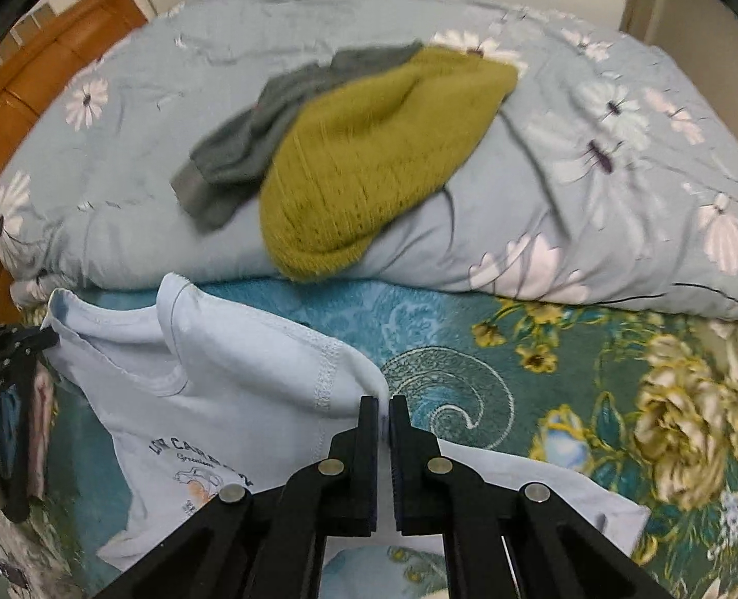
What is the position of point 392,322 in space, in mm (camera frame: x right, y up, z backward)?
(23, -22, -301)

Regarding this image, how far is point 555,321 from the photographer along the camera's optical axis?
0.894 feet

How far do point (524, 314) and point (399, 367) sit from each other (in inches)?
5.21

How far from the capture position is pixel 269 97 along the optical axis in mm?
348

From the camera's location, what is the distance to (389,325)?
0.985 ft

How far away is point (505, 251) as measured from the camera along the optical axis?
0.896 ft

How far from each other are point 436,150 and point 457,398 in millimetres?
241

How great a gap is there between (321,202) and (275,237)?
5.1 centimetres

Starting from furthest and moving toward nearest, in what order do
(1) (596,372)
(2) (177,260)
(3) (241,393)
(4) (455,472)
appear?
(2) (177,260), (1) (596,372), (3) (241,393), (4) (455,472)

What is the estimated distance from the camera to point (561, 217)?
0.257 meters

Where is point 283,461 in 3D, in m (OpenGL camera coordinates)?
(-0.041, -0.076, -0.132)

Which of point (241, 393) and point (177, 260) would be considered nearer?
point (241, 393)

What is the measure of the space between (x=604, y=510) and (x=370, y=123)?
14.59 inches

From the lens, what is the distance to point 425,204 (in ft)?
0.940

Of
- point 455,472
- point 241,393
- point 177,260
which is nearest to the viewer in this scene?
point 455,472

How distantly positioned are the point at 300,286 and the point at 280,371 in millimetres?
222

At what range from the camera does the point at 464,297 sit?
11.73 inches

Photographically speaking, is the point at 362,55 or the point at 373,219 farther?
the point at 362,55

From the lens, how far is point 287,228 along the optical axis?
26.5cm

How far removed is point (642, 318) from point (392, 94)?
37.9 centimetres

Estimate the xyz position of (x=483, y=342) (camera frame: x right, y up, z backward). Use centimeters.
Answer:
(10.7, -4.0, -27.9)

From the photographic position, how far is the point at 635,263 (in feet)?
0.752

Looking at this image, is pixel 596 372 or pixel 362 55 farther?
pixel 362 55
